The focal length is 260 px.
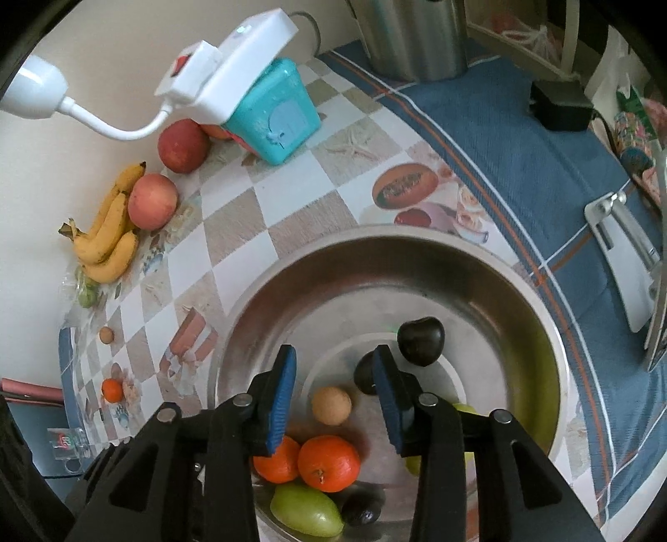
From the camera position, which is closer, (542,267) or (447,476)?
(447,476)

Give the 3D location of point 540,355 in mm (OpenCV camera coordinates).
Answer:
(116, 38, 104)

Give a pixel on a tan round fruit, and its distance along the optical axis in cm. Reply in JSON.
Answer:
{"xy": [331, 405], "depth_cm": 14.5}

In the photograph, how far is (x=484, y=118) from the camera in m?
0.17

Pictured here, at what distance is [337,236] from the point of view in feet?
0.50

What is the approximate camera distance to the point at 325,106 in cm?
22.9

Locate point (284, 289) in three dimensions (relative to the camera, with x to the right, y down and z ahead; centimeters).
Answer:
(-3.2, 0.2, 16.7)

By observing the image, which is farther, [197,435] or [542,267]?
[542,267]

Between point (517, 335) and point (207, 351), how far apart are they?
240mm

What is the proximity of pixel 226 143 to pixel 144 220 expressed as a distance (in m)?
0.14

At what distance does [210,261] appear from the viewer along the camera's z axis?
0.743 feet

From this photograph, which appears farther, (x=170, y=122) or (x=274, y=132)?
(x=170, y=122)

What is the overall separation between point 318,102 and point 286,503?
14.43 inches

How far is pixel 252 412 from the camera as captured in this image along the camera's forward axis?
0.245ft

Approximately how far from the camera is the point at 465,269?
131 millimetres

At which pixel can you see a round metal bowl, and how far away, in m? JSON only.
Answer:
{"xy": [479, 267], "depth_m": 0.124}

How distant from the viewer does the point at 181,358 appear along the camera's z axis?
0.712 ft

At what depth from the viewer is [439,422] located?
0.212 ft

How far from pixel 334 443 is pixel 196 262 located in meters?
0.21
